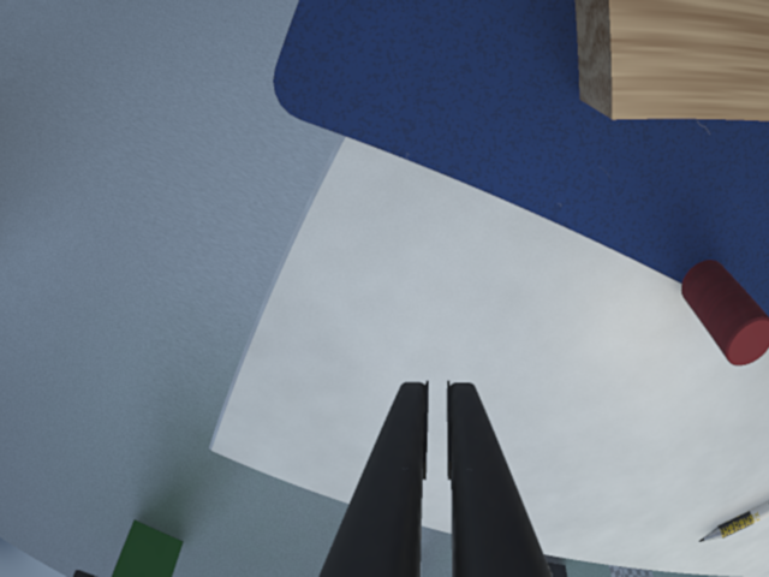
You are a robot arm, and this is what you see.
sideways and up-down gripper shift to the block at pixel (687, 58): 0.068 metres right, 0.078 metres up.
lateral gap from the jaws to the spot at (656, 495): 0.145 metres right.
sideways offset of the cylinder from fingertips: 0.105 metres right.
